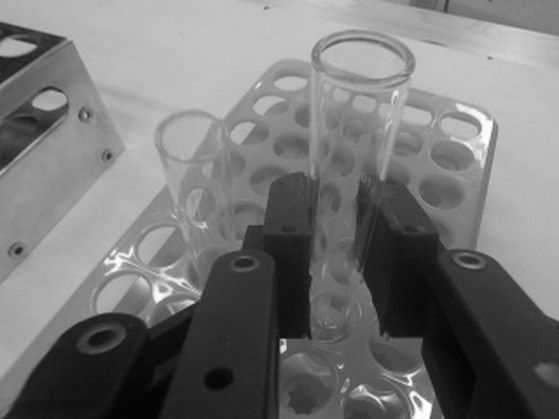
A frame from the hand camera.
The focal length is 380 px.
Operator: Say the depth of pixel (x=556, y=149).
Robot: Approx. 0.230 m
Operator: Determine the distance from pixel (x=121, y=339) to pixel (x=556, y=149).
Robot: Approx. 0.270 m
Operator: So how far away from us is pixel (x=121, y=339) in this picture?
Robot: Approx. 0.060 m
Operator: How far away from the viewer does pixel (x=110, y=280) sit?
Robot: Approx. 0.137 m
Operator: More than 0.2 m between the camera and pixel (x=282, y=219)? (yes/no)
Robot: No
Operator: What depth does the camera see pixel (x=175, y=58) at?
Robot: Approx. 0.306 m
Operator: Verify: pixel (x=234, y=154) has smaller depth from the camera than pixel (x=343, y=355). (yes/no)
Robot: No
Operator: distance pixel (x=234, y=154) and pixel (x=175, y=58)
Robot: Approx. 0.176 m
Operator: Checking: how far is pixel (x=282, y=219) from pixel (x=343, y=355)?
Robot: Approx. 0.059 m
